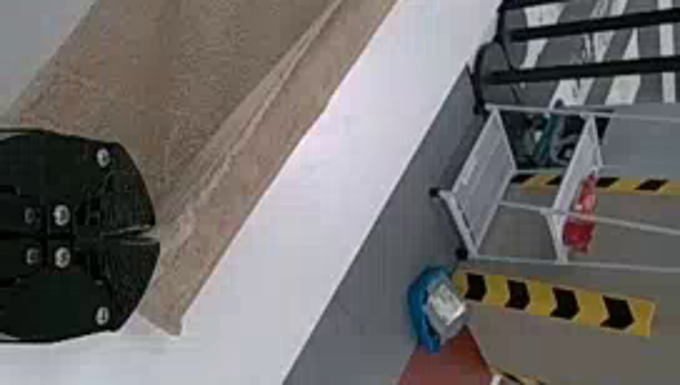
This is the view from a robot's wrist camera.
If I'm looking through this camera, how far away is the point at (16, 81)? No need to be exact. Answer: 0.3 m.
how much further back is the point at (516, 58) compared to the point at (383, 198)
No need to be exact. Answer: 2.1 m.
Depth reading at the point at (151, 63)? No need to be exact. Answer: 0.3 m.
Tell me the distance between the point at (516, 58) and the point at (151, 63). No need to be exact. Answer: 2.6 m.
